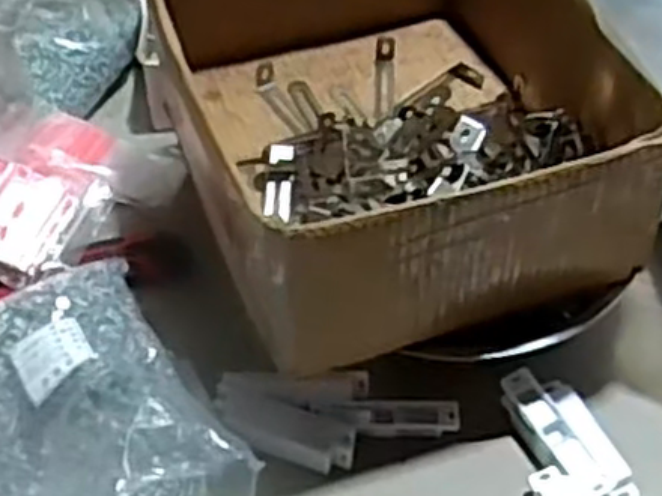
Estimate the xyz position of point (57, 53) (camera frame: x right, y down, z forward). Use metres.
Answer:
(-0.223, -0.159, 0.838)

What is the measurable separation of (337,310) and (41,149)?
0.346m

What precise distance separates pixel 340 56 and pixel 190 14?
134 mm

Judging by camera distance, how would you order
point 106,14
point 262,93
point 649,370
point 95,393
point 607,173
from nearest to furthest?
point 607,173, point 95,393, point 649,370, point 262,93, point 106,14

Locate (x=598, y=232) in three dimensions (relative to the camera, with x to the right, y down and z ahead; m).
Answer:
(0.153, -0.009, 0.581)

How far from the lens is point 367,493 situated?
616 mm

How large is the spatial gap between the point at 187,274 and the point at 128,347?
13.7cm

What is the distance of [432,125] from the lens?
2.189 feet

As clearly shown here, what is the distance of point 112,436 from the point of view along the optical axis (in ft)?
2.007

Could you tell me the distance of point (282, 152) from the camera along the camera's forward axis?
2.267ft

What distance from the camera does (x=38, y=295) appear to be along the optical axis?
64.8cm

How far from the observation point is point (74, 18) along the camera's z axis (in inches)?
33.41

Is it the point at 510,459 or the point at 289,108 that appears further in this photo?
the point at 289,108

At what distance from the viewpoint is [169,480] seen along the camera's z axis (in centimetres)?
61.9

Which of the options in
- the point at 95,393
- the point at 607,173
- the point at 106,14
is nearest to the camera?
the point at 607,173

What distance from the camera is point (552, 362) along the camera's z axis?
0.684 m

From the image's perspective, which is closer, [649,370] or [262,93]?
[649,370]

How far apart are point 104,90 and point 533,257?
1.445ft

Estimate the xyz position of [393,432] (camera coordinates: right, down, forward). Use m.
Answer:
(0.039, 0.115, 0.641)

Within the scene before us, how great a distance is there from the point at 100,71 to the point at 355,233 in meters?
0.420

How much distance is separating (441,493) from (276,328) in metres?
0.148

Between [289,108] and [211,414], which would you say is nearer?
[211,414]

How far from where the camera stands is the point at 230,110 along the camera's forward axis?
0.748m
